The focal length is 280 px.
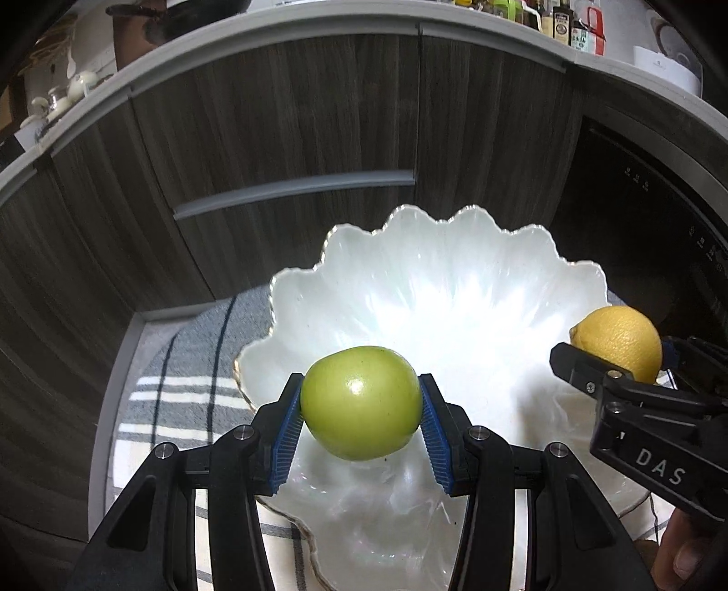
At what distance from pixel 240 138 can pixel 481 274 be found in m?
0.515

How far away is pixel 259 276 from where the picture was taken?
2.420ft

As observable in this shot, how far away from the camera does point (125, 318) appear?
2.405 feet

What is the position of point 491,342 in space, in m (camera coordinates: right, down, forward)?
(0.109, 0.028, 0.215)

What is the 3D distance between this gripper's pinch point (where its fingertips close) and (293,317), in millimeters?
72

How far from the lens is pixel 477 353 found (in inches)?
8.18

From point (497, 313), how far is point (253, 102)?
0.536 metres

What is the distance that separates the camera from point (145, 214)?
1.708ft

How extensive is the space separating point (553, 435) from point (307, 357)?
18.9cm

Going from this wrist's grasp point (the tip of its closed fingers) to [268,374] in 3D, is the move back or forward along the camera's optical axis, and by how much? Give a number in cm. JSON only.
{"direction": "forward", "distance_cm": 2.1}

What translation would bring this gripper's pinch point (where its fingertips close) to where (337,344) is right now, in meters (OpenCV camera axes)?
(-0.016, -0.009, 0.069)

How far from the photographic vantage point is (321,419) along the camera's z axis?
8.5 centimetres

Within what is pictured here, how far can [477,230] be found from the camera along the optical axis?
22.3cm

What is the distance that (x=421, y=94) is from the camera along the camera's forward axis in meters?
0.414

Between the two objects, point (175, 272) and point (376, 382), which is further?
point (175, 272)

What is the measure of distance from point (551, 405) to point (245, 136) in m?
0.626

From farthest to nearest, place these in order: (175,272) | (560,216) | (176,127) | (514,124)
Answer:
(175,272) → (560,216) → (514,124) → (176,127)

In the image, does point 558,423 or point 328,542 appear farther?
point 558,423

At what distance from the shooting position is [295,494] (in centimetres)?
11.3

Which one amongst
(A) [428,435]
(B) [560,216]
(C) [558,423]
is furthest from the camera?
(B) [560,216]

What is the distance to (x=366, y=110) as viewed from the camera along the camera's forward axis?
0.438m

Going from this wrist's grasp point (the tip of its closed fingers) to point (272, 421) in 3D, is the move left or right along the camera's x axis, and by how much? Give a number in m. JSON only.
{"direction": "left", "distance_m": 0.027}

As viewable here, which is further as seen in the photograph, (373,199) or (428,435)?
(373,199)

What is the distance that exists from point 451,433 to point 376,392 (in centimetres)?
2.7

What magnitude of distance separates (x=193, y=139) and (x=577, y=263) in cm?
65.9

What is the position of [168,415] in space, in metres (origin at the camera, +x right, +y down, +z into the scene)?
(-0.163, 0.090, 0.183)

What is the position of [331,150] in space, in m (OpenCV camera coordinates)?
(-0.061, -0.320, 0.501)
